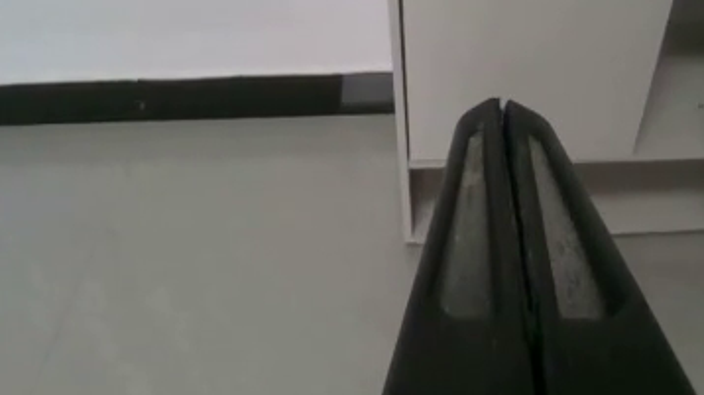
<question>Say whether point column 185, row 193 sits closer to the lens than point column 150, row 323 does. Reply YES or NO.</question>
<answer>NO</answer>
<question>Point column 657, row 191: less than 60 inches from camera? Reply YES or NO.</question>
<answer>YES</answer>
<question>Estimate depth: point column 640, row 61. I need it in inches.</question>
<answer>~21.7 inches</answer>
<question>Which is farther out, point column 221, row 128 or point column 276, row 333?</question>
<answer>point column 221, row 128</answer>
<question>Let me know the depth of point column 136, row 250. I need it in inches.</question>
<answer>~31.3 inches</answer>
